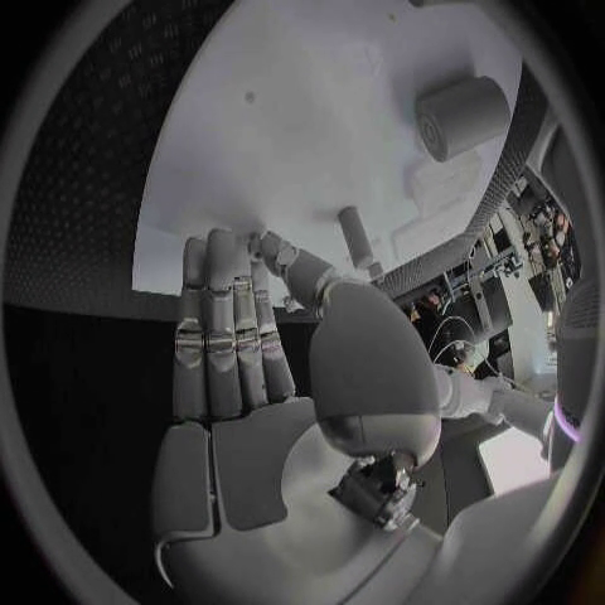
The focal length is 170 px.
Which is the more distant of point [154, 289] and point [304, 131]? Answer in a sentence. As for point [154, 289] and point [304, 131], the farther away is point [154, 289].
Looking at this photo, what's the depth of point [376, 193]? I need it in inches. Roughly is fine. Answer in a sentence. As far as I can tell, point [376, 193] is 5 inches from the camera.
What's the depth of point [425, 170] in this frame? I need it in inches. Roughly is fine. Answer in a sentence. In this image, the depth of point [425, 170] is roughly 4 inches.
Checking: how far is point [383, 227] from my camera right now? I need it in inches. Roughly is fine. Answer in a sentence. Point [383, 227] sits 7 inches from the camera.
Does point [187, 226] or point [392, 240] sit farther from the camera? Answer in a sentence. Comparing point [187, 226] with point [392, 240], the object at greater depth is point [392, 240].
